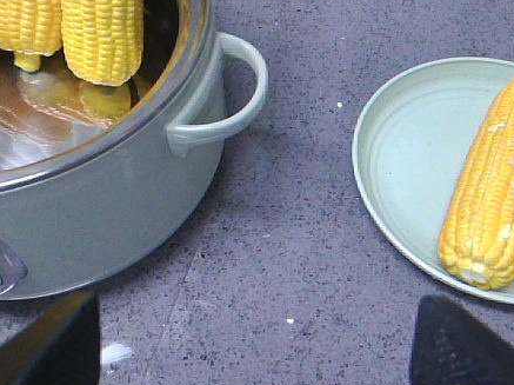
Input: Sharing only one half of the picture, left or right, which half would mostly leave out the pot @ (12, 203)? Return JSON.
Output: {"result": "right"}
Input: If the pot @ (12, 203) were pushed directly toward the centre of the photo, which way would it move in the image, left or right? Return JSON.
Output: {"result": "right"}
